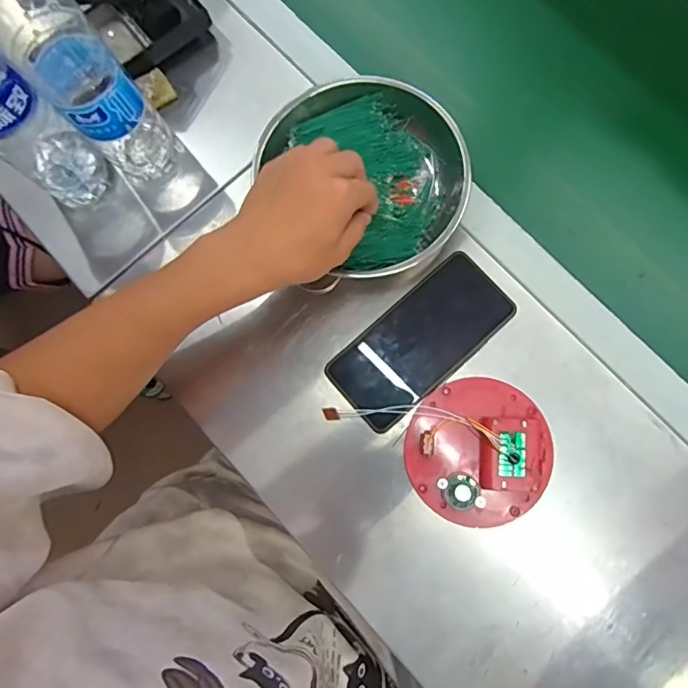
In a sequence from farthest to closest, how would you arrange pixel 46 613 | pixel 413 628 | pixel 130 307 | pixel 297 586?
pixel 297 586 → pixel 413 628 → pixel 130 307 → pixel 46 613

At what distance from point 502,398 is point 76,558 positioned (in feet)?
1.155

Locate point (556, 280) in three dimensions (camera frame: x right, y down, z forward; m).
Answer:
(0.196, -0.058, 0.444)

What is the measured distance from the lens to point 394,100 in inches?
18.41

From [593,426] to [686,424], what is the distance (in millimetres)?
87

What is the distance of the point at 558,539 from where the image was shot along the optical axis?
1.311 ft

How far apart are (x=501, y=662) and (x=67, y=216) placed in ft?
1.876

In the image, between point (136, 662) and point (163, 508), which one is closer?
point (136, 662)

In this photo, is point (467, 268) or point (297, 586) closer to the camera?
point (467, 268)

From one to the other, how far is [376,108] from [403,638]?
0.468 meters

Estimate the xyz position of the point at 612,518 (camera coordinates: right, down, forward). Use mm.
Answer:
(227, 147, 399)

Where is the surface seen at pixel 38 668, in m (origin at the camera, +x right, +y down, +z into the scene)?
(-0.120, 0.129, 0.208)

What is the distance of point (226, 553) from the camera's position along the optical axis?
1.505ft

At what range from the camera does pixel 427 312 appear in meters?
0.434

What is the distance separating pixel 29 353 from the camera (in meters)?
0.371

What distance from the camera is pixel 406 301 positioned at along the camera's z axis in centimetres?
43.9

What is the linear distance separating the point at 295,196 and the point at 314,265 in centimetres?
5.2

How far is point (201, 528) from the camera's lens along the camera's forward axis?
0.453 m

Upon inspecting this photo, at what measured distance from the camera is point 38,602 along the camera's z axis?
0.235m

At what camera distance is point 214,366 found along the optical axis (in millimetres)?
506

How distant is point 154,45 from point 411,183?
281 millimetres

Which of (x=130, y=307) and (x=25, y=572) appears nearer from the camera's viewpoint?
(x=25, y=572)

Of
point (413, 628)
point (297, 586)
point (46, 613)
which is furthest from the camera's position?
point (297, 586)
